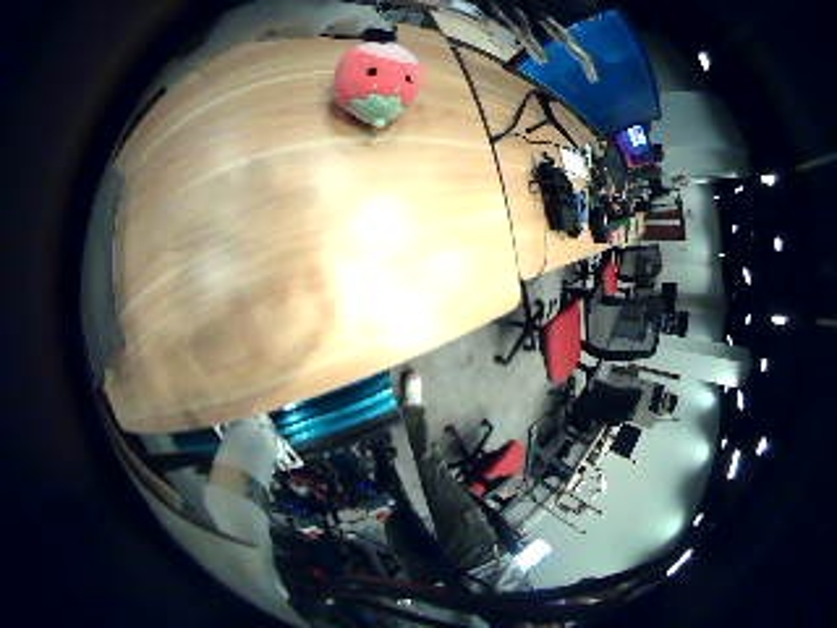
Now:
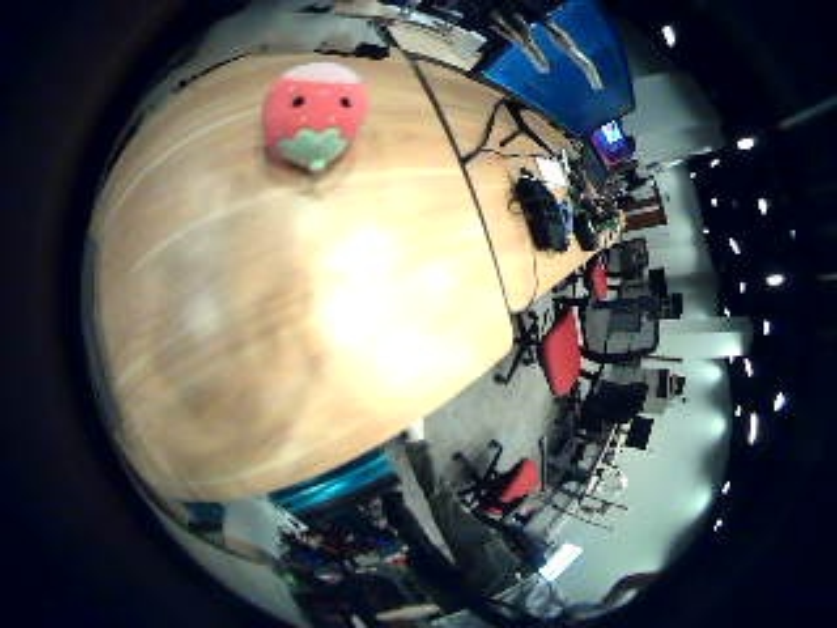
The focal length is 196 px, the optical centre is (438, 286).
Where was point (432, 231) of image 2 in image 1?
[462, 191]
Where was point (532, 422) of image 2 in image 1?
[524, 409]
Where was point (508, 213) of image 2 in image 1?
[527, 191]
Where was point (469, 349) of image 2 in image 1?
[481, 295]
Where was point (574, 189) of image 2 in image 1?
[593, 183]
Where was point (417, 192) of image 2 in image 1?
[452, 158]
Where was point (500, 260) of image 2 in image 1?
[516, 230]
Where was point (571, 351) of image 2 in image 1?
[572, 343]
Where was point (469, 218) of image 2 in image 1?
[493, 190]
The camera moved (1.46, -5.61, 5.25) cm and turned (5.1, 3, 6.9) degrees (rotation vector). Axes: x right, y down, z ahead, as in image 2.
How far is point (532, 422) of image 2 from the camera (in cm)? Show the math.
Match in image 1: (524, 409)
Lens distortion: too large to triangulate
Estimated depth ≈ 156.1 cm
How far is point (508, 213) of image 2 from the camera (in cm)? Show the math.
Match in image 1: (527, 191)
Lens distortion: too large to triangulate
Estimated depth ≈ 44.1 cm
